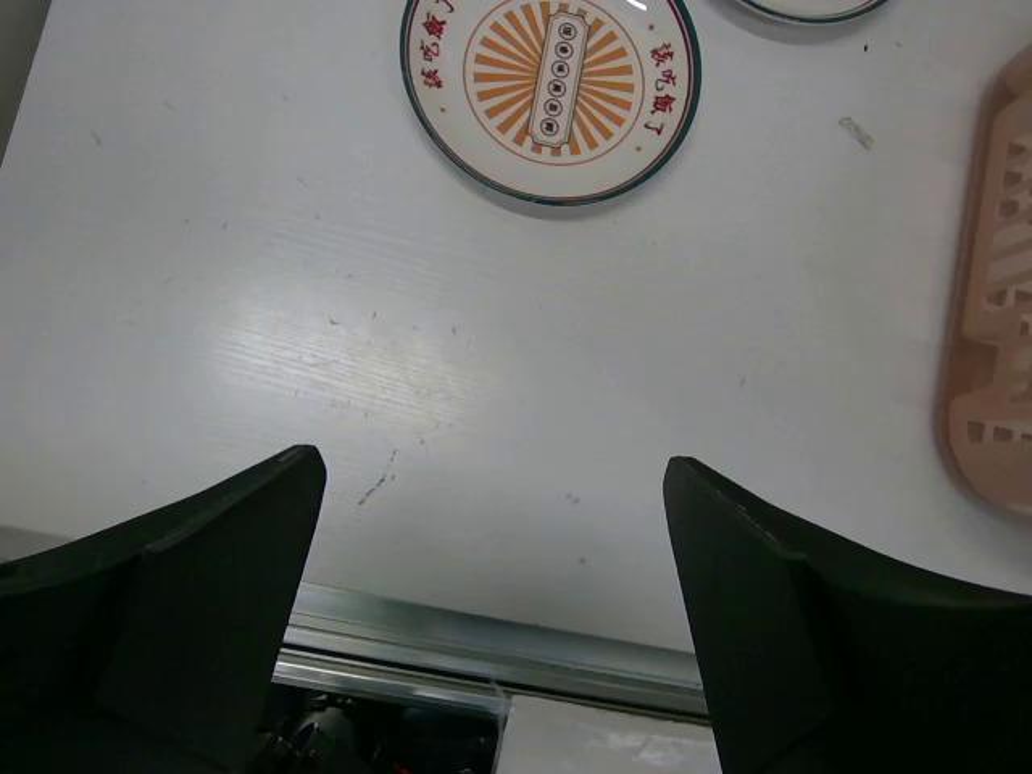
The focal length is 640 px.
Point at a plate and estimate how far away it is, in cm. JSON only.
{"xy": [560, 104], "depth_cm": 42.9}
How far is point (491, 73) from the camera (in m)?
0.42
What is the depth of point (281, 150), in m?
0.40
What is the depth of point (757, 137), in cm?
44.6
